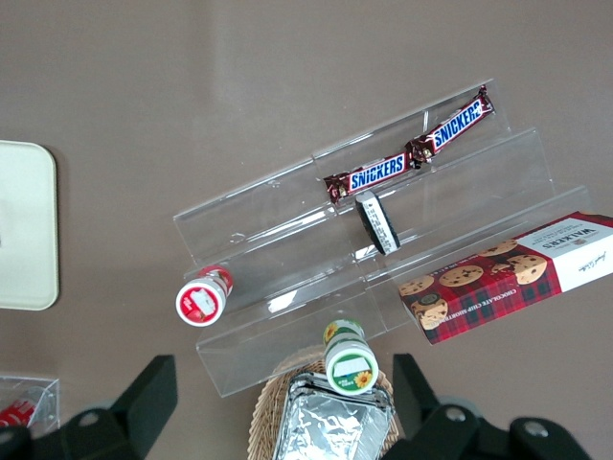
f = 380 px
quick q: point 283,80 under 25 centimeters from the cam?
no

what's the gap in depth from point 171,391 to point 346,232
about 44.5 centimeters

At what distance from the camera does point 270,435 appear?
about 57.8 centimeters

